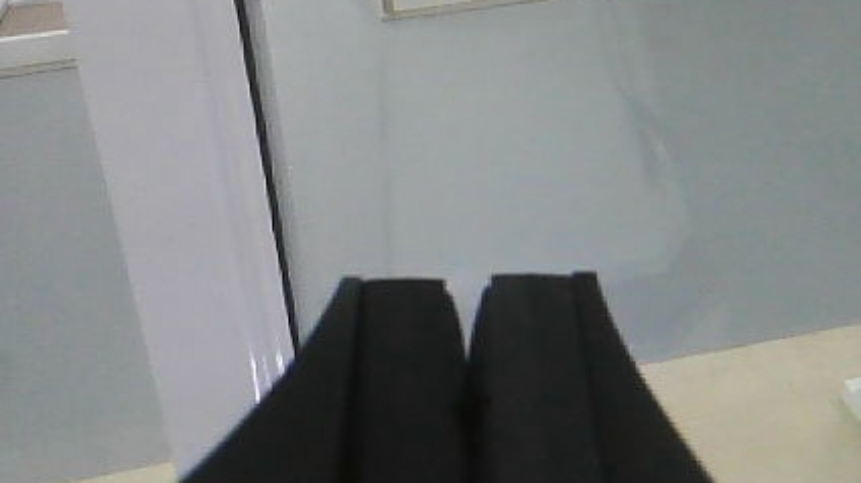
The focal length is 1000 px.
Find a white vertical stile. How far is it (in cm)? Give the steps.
Pixel: (145, 53)
Edges: (78, 60), (236, 24)
Apparent size = √((236 - 78)² + (60 - 24)²) = 162 px
Real size ≈ 7.6 cm
Distance from the camera = focal length × real size / apparent size = 1000 × 7.6 / 162 = 46.9 cm
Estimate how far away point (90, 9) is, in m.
0.467
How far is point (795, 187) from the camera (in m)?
0.626
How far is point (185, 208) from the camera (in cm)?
51.6
